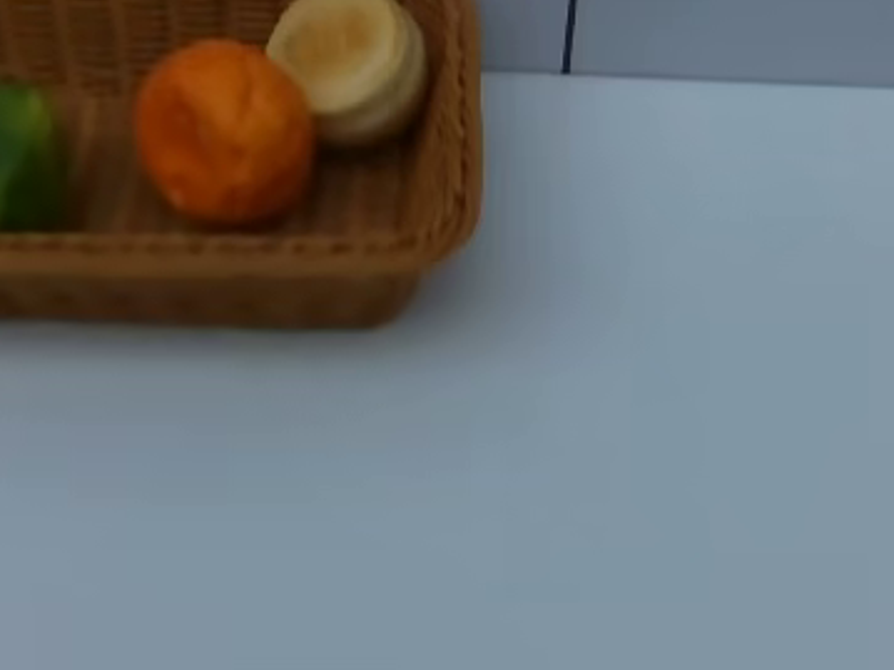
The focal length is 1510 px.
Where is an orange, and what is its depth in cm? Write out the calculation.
Position in the image: (222, 118)
Edges: (225, 41), (225, 222)
Size in pixels = 222 - 41 = 181 px
Physical size ≈ 7.1 cm
Distance from the camera = focal length × physical size / size in pixels = 1510 × 7.1 / 181 = 59.2 cm
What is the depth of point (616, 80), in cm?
70.9
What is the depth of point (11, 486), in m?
0.552
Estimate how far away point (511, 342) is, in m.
0.599
